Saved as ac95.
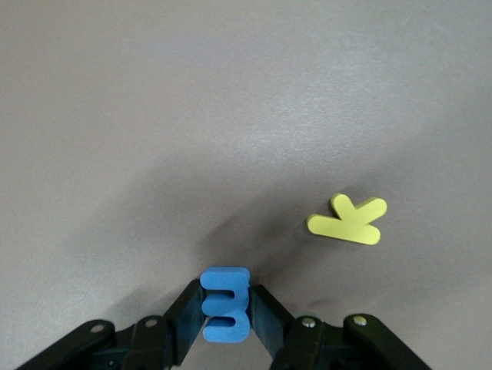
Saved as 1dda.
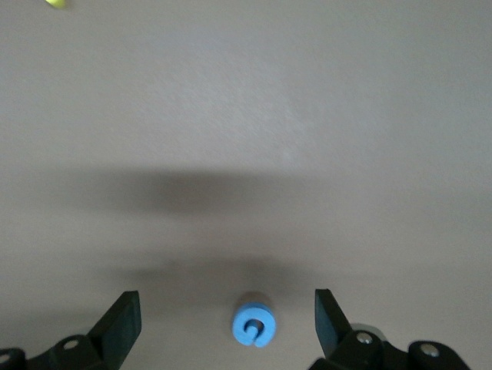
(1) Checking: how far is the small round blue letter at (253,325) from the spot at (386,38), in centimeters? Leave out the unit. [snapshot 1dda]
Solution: 22.7
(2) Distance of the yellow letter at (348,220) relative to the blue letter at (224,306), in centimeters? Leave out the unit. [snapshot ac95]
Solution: 7.1
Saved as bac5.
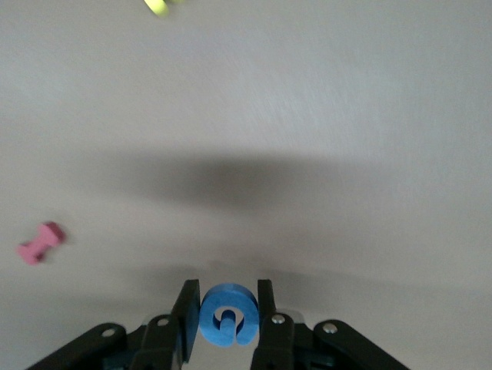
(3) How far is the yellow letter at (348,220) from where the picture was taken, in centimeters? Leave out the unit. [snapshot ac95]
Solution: 13.9
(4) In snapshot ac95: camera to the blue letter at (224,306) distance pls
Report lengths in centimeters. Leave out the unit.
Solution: 14.0
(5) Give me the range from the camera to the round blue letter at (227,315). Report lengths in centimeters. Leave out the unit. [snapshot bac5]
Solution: 14.7
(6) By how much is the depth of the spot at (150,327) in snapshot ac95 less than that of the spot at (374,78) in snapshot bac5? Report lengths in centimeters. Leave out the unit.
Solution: 5.4
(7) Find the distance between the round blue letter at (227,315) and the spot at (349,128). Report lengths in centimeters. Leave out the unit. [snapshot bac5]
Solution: 12.1
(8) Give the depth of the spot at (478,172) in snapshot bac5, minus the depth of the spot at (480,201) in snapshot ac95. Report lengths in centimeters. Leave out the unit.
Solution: 3.0
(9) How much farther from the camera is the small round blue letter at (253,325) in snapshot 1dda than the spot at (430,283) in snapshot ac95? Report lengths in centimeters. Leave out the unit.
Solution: 7.4
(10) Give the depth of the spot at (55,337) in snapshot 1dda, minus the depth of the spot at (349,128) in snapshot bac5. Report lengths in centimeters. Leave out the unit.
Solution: 4.7
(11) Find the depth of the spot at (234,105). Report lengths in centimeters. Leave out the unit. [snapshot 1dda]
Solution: 20.8
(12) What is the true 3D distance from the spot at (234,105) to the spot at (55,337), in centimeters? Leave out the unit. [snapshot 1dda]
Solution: 21.5
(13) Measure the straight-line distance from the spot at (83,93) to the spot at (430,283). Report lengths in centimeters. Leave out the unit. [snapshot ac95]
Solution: 19.9
